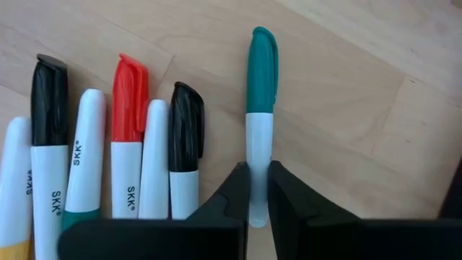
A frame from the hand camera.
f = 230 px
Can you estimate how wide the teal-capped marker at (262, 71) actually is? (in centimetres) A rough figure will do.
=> Around 1 cm, I'd say.
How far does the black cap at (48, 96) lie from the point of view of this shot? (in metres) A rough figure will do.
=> Looks like 0.09 m.
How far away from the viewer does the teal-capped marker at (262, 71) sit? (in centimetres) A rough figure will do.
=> Estimated at 10 cm.
